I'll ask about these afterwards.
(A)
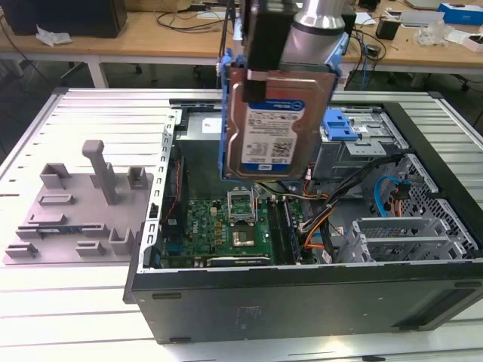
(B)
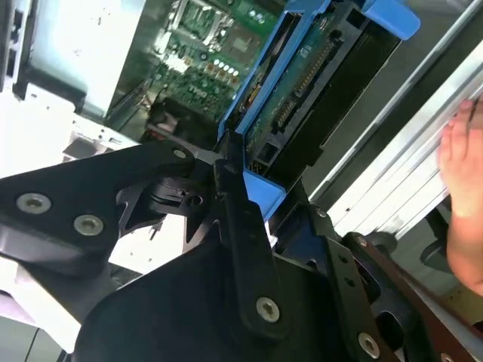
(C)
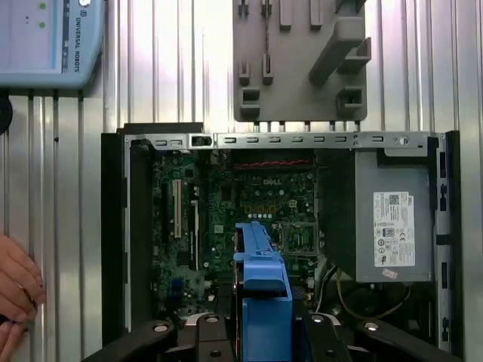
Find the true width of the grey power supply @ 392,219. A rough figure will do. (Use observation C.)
Best guess: 139 millimetres.
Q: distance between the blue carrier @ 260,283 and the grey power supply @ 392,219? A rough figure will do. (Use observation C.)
My estimate is 236 millimetres.
